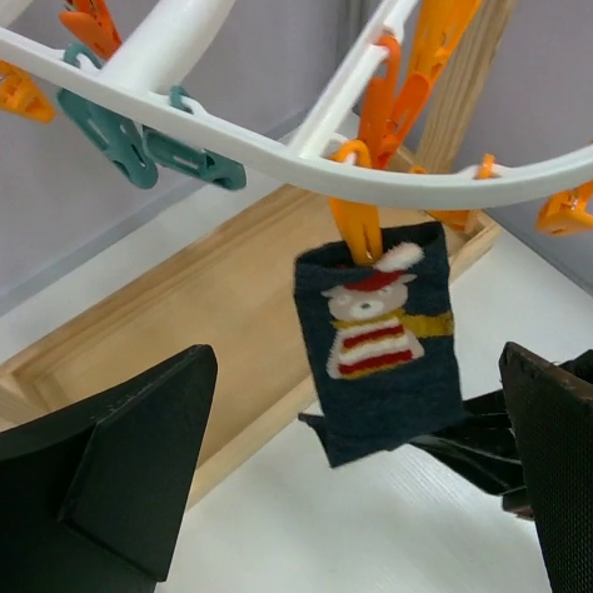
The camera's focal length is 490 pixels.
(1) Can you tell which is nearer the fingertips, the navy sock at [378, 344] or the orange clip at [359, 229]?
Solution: orange clip
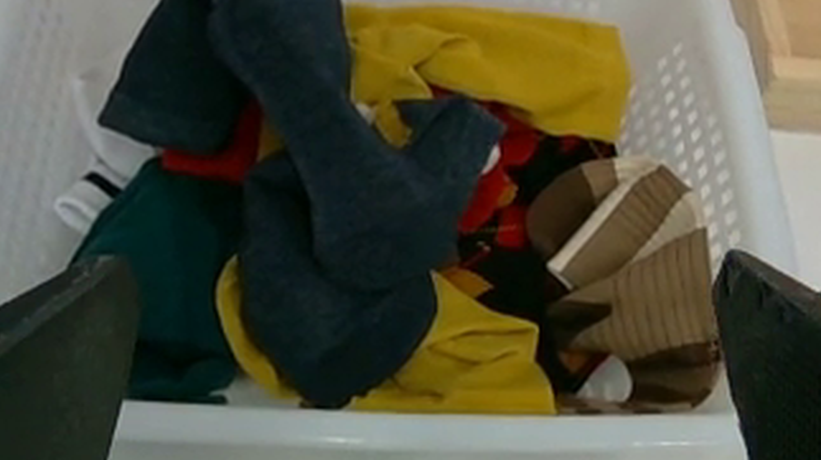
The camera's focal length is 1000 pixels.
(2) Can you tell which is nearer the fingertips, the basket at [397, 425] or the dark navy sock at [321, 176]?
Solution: basket
